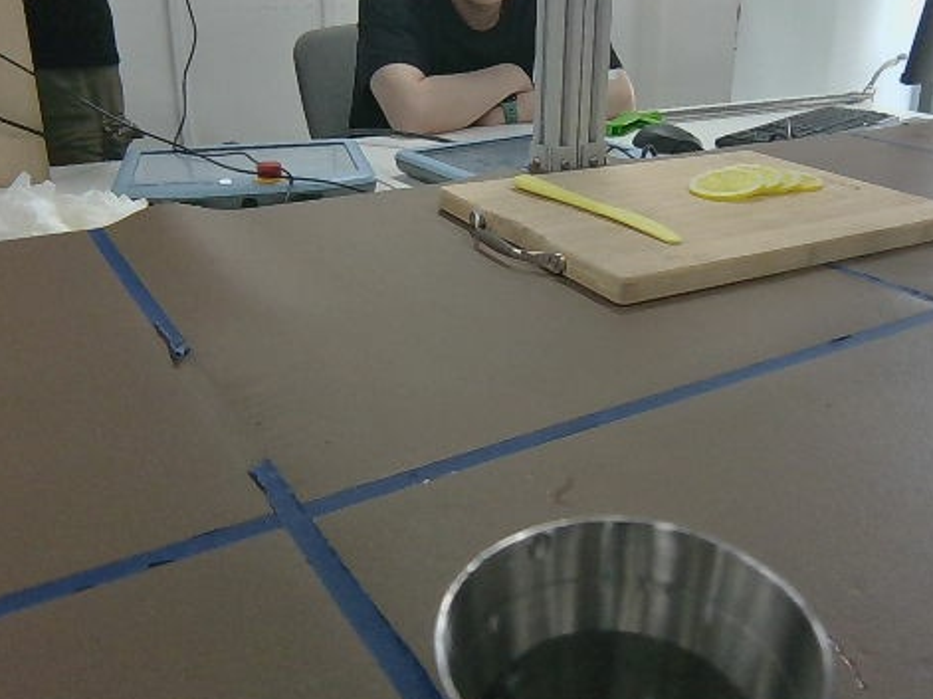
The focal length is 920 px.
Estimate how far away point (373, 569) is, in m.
0.308
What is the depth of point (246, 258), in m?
0.601
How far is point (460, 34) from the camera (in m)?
1.555
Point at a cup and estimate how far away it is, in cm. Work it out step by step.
Position in the image: (603, 636)
Edges: (434, 638), (827, 638)
Size in pixels = 827 - 434 = 393 px
True size ≈ 11.8 cm
Distance from the camera = focal length × true size / size in pixels = 920 × 11.8 / 393 = 27.6 cm
